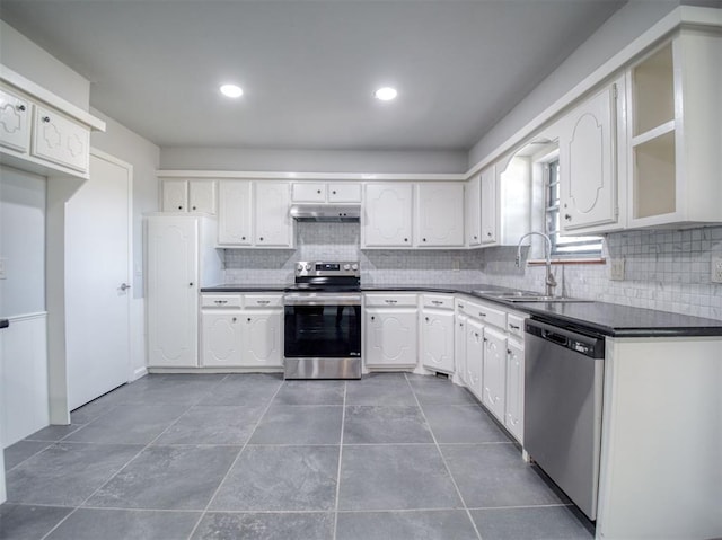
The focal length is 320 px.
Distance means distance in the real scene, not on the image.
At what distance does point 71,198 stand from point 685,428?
3.71 m

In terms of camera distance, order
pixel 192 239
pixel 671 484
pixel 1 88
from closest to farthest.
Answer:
pixel 671 484, pixel 1 88, pixel 192 239

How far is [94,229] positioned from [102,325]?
81cm

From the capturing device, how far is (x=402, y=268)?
3.84m

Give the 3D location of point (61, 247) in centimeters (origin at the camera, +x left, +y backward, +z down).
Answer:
(209, -220, -16)

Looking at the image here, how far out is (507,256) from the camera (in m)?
3.18

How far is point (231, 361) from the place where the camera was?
3.27m

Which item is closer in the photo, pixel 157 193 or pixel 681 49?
pixel 681 49

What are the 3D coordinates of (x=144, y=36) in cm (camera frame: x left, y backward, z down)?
(128, -187, -138)

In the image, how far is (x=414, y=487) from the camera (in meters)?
1.60

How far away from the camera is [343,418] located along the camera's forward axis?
232cm

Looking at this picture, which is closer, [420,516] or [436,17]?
[420,516]

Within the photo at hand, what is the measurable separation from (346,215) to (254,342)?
165cm

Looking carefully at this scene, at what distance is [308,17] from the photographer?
1715mm

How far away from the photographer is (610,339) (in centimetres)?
122

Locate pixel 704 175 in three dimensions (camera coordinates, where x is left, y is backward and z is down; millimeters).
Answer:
(-1355, -1246, -374)

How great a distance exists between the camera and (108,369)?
9.10 ft

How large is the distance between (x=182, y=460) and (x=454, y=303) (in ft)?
7.91

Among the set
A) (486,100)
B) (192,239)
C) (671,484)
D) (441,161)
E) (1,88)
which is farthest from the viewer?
(441,161)

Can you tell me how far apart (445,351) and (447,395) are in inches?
18.5

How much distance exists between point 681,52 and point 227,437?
9.85 ft

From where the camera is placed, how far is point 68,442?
200 cm

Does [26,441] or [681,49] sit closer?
[681,49]
